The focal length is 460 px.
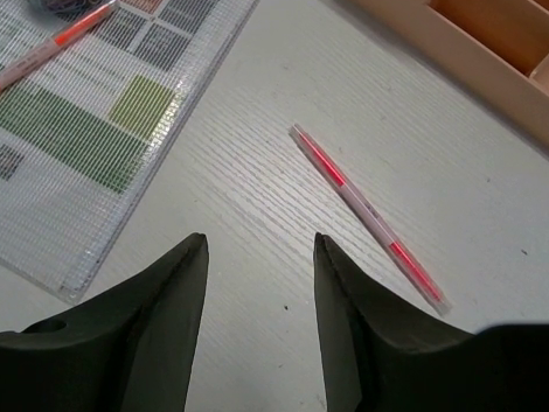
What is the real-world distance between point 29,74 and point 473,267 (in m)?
0.33

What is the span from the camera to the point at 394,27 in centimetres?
32.6

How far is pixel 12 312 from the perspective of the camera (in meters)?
0.28

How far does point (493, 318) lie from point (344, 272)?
0.22 metres

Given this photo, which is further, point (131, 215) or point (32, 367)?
point (131, 215)

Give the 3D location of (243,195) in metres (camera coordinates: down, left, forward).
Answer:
(-0.007, 0.020, 0.302)

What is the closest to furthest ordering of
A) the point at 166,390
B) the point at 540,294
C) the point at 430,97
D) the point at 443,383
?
the point at 443,383 → the point at 166,390 → the point at 540,294 → the point at 430,97

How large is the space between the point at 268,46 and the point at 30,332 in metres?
0.29

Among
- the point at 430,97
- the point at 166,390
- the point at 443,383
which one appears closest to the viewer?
the point at 443,383

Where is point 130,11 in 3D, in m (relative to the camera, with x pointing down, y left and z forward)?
(-0.143, 0.106, 0.331)

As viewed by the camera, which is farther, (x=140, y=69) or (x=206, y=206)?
(x=140, y=69)

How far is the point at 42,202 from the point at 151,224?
7.3cm

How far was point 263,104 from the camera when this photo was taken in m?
0.32

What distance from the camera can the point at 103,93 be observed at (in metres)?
0.32

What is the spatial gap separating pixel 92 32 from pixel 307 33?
156 mm

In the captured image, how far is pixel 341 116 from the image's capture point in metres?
0.32

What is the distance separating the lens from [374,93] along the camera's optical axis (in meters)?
0.32

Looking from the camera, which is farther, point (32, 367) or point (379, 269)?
point (379, 269)

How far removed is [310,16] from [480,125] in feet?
0.48

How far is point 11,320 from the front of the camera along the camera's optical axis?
0.926ft

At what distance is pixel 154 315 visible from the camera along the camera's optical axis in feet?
0.29

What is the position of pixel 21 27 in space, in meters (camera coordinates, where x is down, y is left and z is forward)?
(-0.130, 0.183, 0.327)

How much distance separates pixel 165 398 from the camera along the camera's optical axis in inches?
3.86
